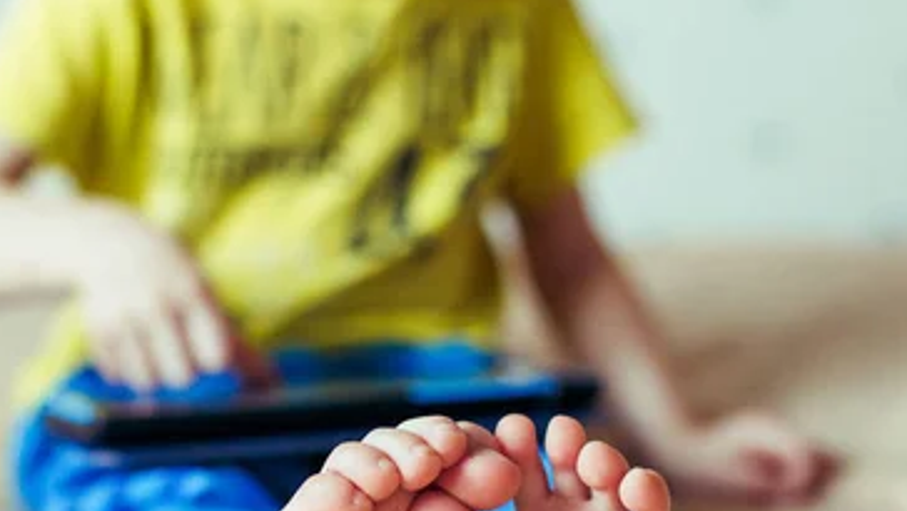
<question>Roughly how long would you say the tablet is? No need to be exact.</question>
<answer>~240 mm</answer>
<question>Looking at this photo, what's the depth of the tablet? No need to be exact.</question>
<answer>~1030 mm</answer>
